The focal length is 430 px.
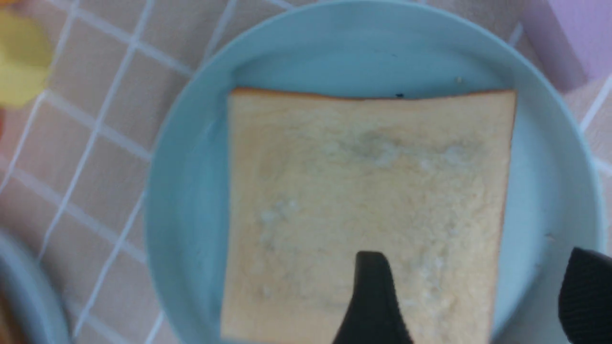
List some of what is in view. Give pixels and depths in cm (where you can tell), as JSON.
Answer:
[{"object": "toast", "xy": [364, 190]}, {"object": "plate", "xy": [191, 190], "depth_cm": 21.4}]

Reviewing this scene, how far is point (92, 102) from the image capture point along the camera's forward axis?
23.3 centimetres

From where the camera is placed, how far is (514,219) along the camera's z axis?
174 mm

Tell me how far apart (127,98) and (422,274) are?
0.170m

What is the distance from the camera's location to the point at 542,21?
0.151 metres

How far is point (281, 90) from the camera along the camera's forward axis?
200 millimetres

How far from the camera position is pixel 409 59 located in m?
0.181

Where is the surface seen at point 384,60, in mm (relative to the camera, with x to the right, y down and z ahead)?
(32, -50, 185)

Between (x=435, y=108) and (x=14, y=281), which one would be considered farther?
(x=14, y=281)

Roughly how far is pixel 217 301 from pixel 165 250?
0.117ft

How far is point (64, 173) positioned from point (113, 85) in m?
0.057

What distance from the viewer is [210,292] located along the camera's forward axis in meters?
0.212

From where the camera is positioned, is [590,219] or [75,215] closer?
[590,219]

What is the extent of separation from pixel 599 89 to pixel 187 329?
0.676 feet

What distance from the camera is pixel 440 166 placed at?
0.548 ft

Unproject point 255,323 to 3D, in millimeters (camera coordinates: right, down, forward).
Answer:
(-23, 63, 186)

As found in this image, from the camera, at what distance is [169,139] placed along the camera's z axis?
205 millimetres

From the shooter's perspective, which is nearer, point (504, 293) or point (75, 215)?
point (504, 293)
